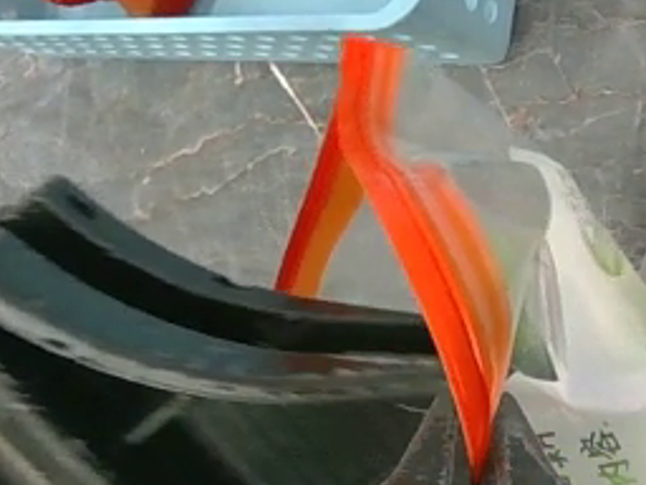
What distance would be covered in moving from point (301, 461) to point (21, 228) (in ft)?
0.204

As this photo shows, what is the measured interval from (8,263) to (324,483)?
0.061 m

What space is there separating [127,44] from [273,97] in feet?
0.205

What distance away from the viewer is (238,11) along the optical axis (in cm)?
44.9

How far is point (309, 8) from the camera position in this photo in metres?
0.425

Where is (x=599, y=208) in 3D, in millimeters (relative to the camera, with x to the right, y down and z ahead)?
(99, -12, 343)

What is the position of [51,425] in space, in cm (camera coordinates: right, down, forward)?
(-3.9, 2.7, 15.2)

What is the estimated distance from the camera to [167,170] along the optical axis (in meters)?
0.472

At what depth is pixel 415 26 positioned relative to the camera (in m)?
0.309

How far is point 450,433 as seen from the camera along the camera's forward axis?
0.406ft

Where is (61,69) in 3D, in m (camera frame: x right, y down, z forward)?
(-0.127, -0.085, 0.522)

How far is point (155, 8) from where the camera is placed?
1.452ft

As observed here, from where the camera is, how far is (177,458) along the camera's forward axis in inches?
6.37

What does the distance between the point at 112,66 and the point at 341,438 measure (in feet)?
1.202

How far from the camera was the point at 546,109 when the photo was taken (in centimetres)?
35.8

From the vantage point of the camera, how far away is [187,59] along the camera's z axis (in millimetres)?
469
